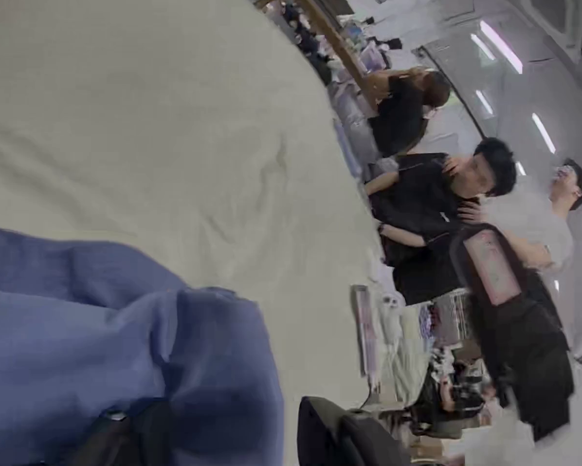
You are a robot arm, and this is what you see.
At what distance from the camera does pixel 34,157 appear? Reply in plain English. Pixel 34,157 lies at roughly 9.9cm from the camera.
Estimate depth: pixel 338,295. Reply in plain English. Pixel 338,295 sits 41.2cm from the camera.
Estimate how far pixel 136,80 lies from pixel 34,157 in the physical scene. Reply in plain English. The segment joining pixel 34,157 and pixel 136,80 has a length of 11.7cm.
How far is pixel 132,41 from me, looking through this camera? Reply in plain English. The distance between the lens and pixel 132,41 is 19.0cm.
